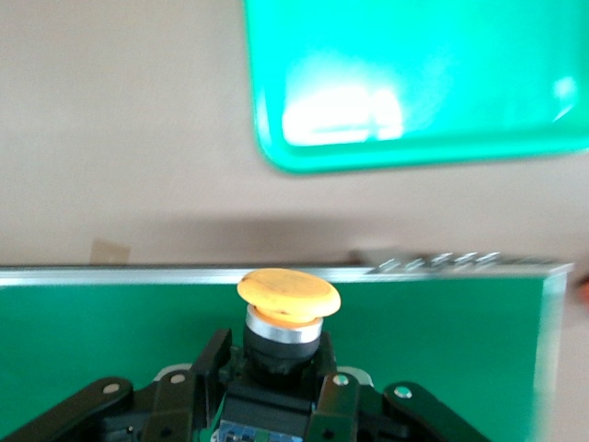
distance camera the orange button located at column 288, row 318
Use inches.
5 in or so.
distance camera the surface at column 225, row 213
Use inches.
The camera is 11 in from the surface at column 225, row 213.
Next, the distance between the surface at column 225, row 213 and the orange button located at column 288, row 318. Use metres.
Around 0.16 m.
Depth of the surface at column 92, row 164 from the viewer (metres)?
Looks like 0.26 m.
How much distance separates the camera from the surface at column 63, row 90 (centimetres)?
Depth: 26 cm.
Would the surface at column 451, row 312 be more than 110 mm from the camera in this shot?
Yes.
